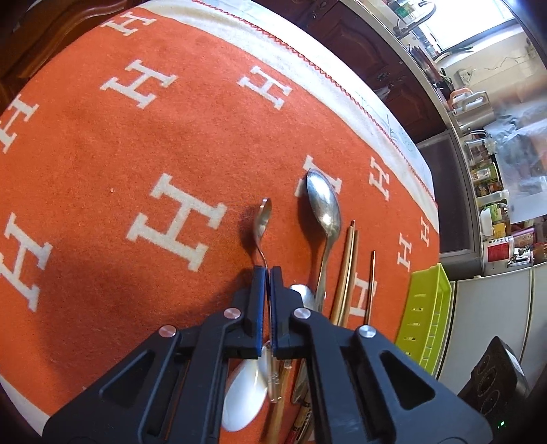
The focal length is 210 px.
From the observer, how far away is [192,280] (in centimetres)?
11.2

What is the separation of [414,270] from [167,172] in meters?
0.34

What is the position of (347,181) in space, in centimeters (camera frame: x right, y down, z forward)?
(8.1, -3.4, 20.1)

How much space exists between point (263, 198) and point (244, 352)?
0.10 meters

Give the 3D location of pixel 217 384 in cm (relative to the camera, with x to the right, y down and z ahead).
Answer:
(-1.4, 4.9, 4.4)

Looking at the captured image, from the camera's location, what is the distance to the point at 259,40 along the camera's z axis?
0.19 meters

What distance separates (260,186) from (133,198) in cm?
8.5

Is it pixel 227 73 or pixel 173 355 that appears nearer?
pixel 173 355

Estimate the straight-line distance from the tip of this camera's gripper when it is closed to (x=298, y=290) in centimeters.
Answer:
3.1

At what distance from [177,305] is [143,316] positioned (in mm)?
22

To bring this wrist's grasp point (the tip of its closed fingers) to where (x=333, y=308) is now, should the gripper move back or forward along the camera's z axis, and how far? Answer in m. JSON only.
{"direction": "forward", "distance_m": 0.026}

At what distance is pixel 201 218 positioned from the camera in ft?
0.40

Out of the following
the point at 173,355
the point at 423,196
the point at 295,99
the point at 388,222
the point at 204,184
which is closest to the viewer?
the point at 173,355

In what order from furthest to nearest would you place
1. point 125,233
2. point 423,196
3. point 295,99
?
point 423,196 → point 295,99 → point 125,233

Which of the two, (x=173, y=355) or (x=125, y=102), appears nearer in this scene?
(x=173, y=355)

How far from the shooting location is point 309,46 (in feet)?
0.83

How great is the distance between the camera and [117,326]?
82 mm

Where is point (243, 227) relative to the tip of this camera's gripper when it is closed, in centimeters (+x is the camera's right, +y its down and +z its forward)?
(-1.5, -2.7, 0.4)

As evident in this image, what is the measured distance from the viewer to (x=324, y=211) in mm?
157

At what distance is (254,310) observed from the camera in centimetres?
8.1

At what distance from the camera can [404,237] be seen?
249 mm

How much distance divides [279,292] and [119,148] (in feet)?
0.41

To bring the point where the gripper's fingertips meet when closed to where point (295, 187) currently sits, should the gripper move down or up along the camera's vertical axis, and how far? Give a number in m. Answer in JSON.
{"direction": "up", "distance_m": 0.056}

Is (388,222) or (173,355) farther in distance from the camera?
(388,222)

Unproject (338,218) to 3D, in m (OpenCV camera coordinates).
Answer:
(0.057, 0.003, 0.162)

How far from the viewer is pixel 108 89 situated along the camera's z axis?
0.10m

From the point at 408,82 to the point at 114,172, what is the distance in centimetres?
98.3
